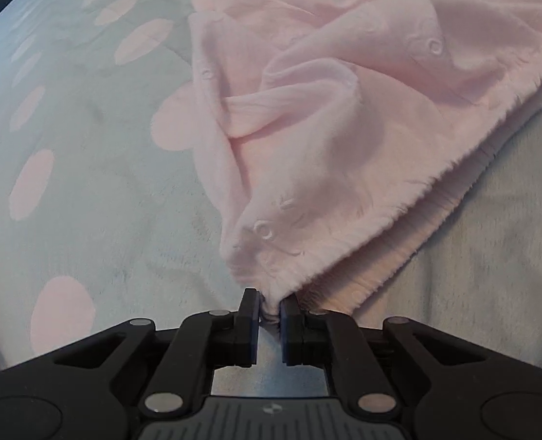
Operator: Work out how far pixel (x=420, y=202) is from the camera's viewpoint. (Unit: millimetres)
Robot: about 154 millimetres
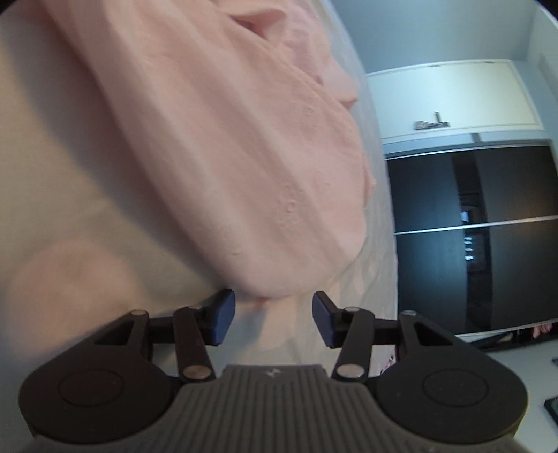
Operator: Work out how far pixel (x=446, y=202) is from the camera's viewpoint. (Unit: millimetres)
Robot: about 1834 millimetres
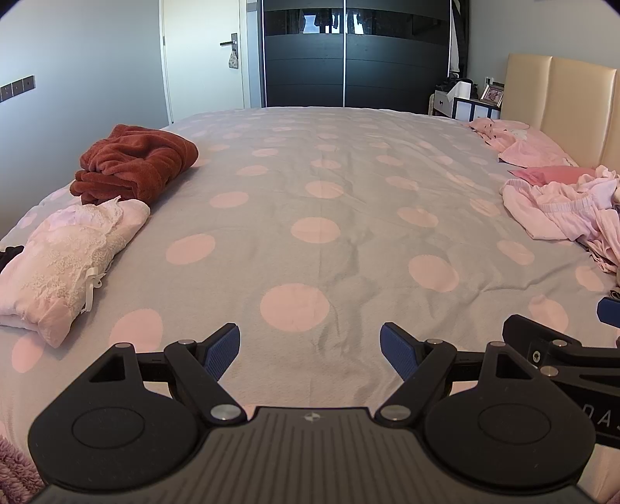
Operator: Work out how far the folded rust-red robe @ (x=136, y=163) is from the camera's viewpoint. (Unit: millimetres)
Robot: about 439 millimetres
